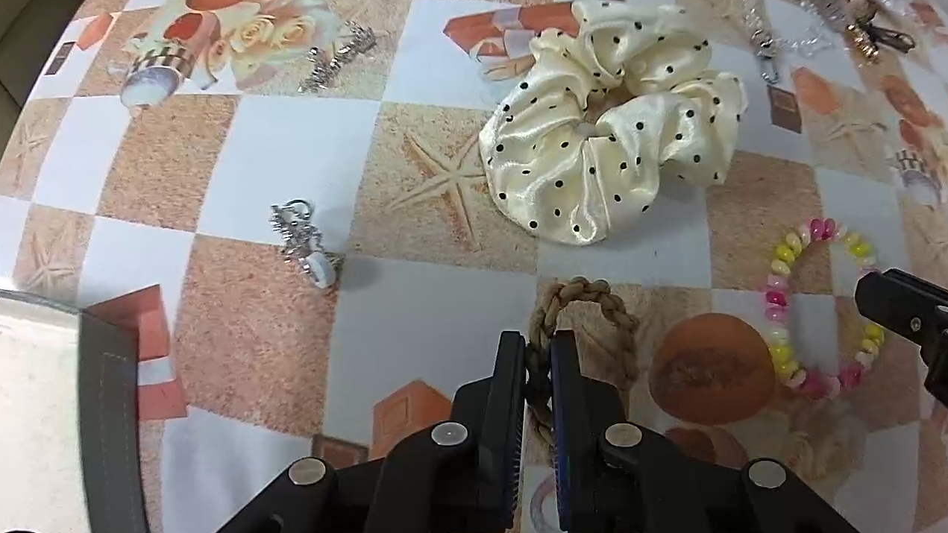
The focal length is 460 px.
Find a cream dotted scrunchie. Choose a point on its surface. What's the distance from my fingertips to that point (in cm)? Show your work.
Where the fingertips would meet: at (538, 346), depth ~ 13.1 cm
Cream dotted scrunchie: at (569, 179), depth ~ 15.1 cm
Ahead = object depth - fingertip depth = 15.1 - 13.1 = 2.0 cm
Right of the fingertips ~ 1.0 cm
Down from the fingertips ~ -5.0 cm
Straight-line distance = sqrt(ahead**2 + right**2 + down**2) = sqrt(2.0**2 + 1.0**2 + (-5.0)**2) = 5.5 cm
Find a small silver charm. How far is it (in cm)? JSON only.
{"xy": [303, 250], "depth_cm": 14.6}
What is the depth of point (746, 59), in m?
0.21
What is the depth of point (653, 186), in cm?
15.1
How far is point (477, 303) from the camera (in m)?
0.15
